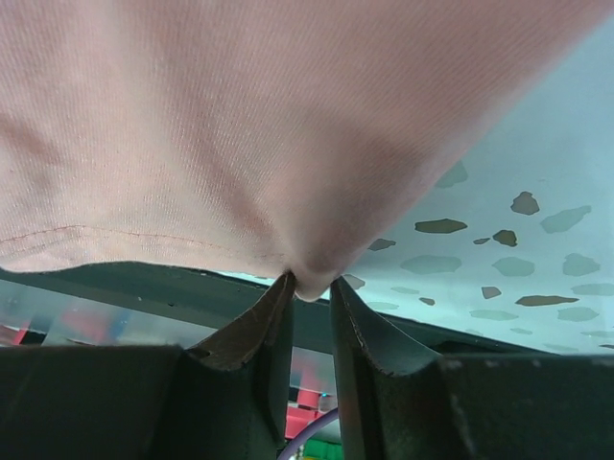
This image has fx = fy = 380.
left or right from the jaws to the cloth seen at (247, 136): Left
